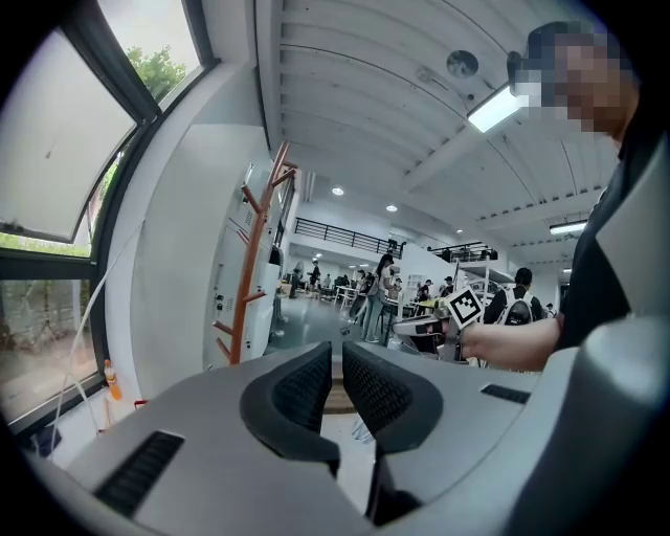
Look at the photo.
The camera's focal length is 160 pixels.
distance from camera to the spot at pixel (344, 268)?
[A] 271 cm
[B] 458 cm
Answer: B
which one is more distant the spot at pixel (272, 269) or the spot at pixel (403, 164)
[A] the spot at pixel (403, 164)
[B] the spot at pixel (272, 269)
Answer: A
What's the range from the camera to the spot at pixel (298, 224)?
[A] 104 cm
[B] 423 cm
[C] 265 cm
[D] 166 cm
Answer: B
Is the spot at pixel (360, 162) nearer than 80 cm to the camera or not?
[A] No
[B] Yes
Answer: A
